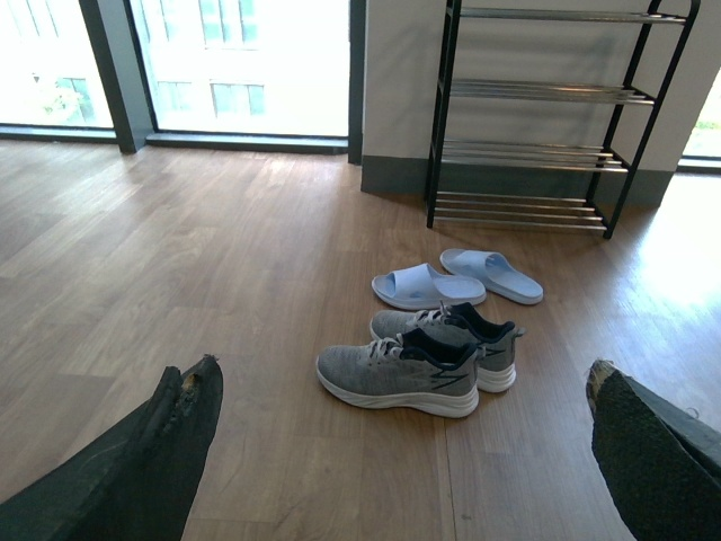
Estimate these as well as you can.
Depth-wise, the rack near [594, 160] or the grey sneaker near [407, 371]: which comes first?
the grey sneaker

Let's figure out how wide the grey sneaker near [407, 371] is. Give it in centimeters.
11.0 cm

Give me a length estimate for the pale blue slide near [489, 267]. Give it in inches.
9.5 in

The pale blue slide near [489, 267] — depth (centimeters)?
98.7 cm

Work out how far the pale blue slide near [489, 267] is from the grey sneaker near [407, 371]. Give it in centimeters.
41.6 cm

